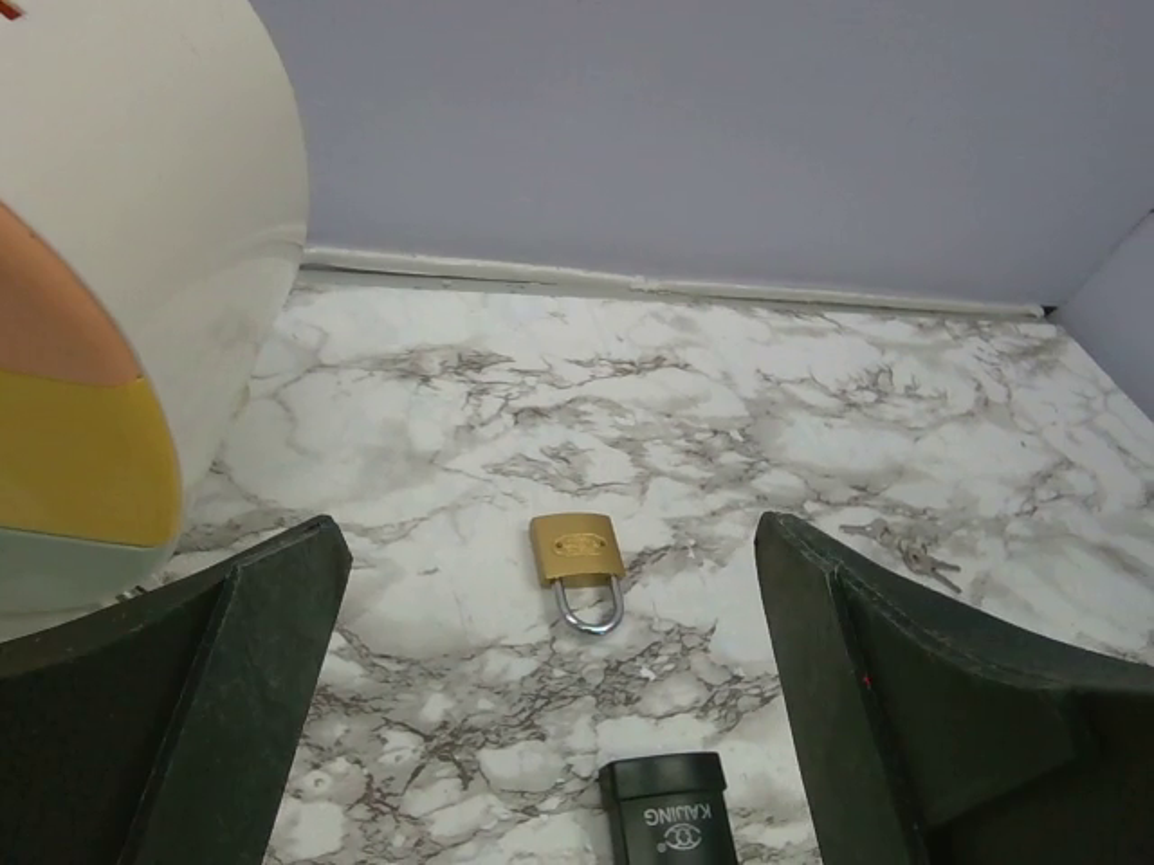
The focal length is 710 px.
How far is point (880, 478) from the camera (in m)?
0.532
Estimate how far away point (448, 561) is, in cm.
38.2
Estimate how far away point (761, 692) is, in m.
0.387
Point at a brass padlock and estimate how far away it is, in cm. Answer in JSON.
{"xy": [574, 545], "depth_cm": 39.4}
